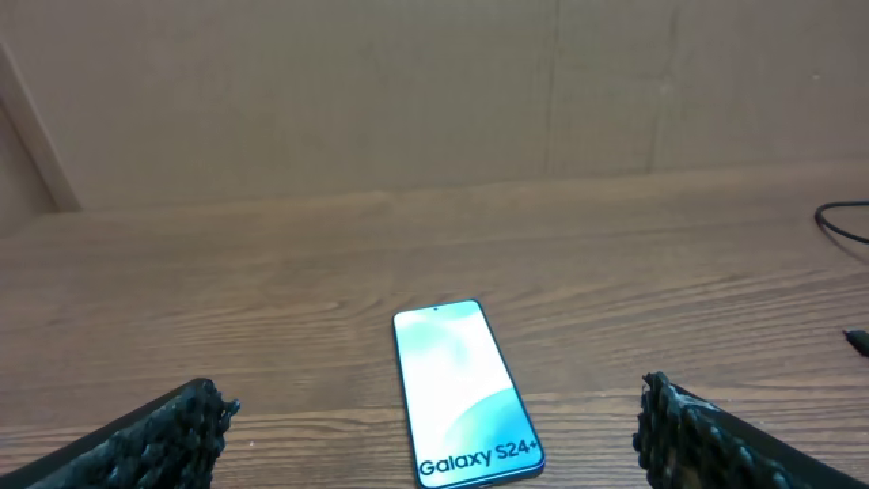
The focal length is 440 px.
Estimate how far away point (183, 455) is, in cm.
8.3
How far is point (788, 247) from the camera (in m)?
0.432
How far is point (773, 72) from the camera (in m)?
0.562
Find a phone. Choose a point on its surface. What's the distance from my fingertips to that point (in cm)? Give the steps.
Where the fingertips would meet: pixel (431, 401), depth ≈ 9.5 cm
Phone: pixel (478, 448), depth ≈ 25.9 cm
Ahead = object depth − fingertip depth = 25.9 − 9.5 = 16.4 cm
Right of the fingertips ≈ 2.6 cm
Down from the fingertips ≈ 8.6 cm
Straight-line distance = √(ahead² + right² + down²) = √(16.4² + 2.6² + 8.6²) = 18.7 cm
